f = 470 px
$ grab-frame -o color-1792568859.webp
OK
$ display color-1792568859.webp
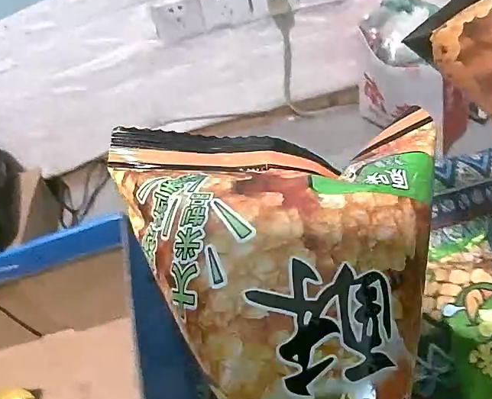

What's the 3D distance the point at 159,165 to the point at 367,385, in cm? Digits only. 6.6
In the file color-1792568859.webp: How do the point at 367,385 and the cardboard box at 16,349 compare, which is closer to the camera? point at 367,385
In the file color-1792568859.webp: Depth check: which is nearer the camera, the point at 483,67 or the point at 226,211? point at 226,211
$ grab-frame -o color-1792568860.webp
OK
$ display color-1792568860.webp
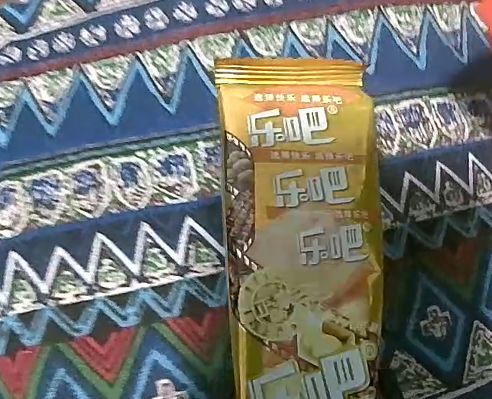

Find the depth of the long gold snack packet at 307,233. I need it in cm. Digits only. 10.4
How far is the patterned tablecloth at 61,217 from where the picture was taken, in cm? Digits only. 17.0
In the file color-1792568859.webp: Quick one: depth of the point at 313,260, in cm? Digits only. 8.1
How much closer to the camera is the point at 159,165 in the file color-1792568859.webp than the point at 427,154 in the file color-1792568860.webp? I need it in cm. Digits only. 8.4
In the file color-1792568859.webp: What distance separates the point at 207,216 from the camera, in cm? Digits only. 8.9
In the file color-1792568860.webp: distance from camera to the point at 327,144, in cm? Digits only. 10.8
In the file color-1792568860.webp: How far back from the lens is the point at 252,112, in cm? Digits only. 10.9
